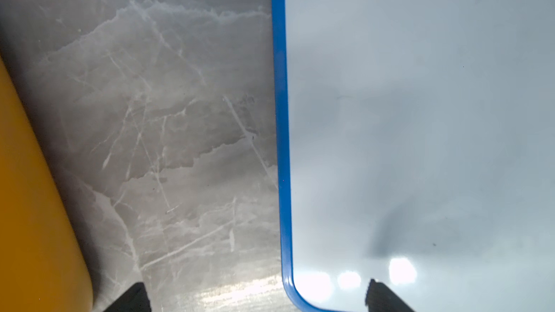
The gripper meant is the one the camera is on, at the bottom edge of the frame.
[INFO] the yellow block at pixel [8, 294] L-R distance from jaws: left by 11.7 cm
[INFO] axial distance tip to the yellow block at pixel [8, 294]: 1.0 cm
